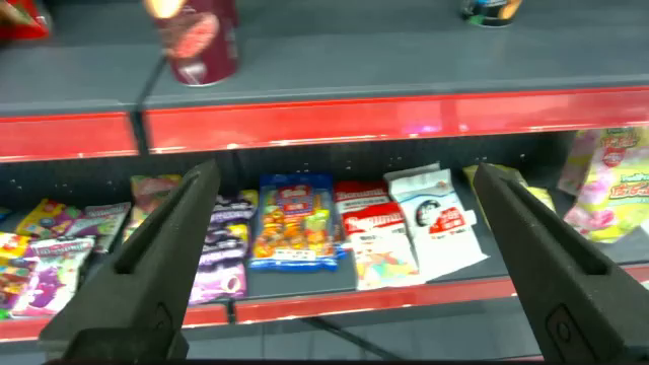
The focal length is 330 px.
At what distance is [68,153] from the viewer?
31.2 cm

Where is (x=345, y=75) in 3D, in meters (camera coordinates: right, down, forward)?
(0.023, -0.113, 0.332)

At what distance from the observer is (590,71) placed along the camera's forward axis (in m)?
0.339

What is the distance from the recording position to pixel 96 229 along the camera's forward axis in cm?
68.1

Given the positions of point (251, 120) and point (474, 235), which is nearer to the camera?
point (251, 120)

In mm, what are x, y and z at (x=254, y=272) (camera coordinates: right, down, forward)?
(-128, 157, 624)

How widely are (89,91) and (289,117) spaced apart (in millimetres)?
193

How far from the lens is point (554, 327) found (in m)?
0.085

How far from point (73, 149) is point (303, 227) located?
42.2cm

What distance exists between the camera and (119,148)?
12.27 inches

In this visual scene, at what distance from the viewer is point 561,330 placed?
0.082 m

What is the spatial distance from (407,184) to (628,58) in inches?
15.89

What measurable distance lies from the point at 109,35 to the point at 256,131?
26.1cm

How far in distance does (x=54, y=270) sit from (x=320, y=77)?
2.025 ft

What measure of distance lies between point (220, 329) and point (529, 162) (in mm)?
931

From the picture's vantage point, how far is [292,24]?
0.429 m

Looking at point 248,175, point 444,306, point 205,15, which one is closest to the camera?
point 205,15

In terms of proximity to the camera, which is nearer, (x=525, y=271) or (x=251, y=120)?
(x=525, y=271)

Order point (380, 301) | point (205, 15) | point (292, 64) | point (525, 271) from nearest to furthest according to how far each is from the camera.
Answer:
point (525, 271) < point (205, 15) < point (292, 64) < point (380, 301)

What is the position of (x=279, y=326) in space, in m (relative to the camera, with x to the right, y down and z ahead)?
(-0.122, 0.394, 0.945)

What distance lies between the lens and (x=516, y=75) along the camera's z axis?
0.333 metres

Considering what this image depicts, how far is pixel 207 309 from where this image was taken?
1.926 feet

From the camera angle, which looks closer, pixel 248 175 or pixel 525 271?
pixel 525 271
